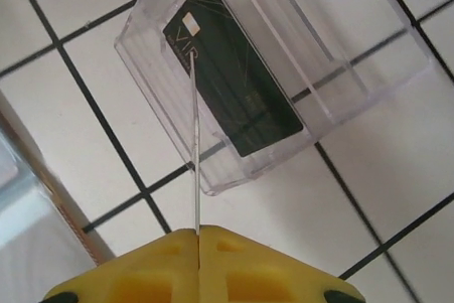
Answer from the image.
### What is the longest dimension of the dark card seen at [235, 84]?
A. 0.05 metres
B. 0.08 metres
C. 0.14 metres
B

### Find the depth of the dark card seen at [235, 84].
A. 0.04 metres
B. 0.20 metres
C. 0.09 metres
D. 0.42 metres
B

